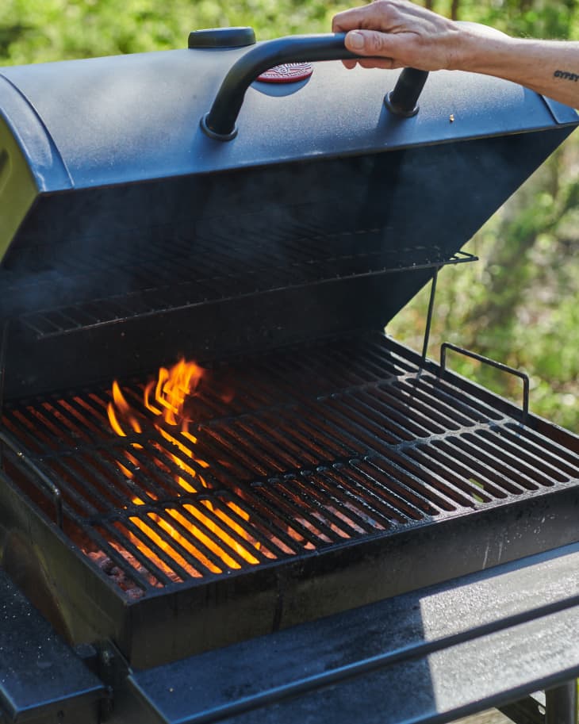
The camera's distance to the grill grate bar at [519, 457] comes out to 6.5 ft.
The estimated depth of the grate handle loop at [492, 365] from the camera is 6.8 ft.
